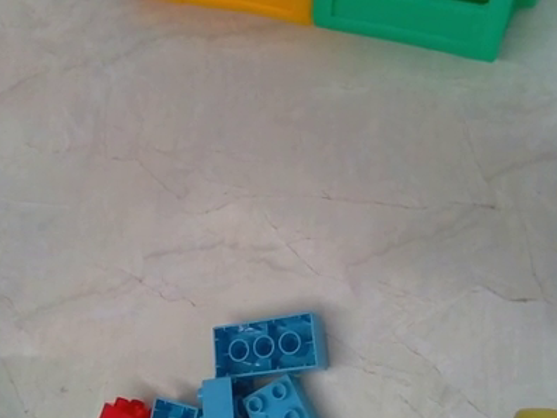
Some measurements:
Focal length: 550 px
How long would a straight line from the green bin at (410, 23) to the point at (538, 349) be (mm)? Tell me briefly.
From the green bin at (410, 23) to the point at (538, 349) it is 196 mm.
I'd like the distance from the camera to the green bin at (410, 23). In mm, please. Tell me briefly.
The green bin at (410, 23) has a depth from the camera of 342 mm.
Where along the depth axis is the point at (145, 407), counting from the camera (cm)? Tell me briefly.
Seen from the camera, the point at (145, 407) lies at a depth of 35.5 cm.
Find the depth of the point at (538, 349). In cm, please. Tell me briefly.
From the viewpoint of this photo, the point at (538, 349) is 28.9 cm away.
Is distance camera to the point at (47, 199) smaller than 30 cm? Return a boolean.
false
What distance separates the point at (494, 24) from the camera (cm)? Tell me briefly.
Measured from the camera, the point at (494, 24) is 31.5 cm away.
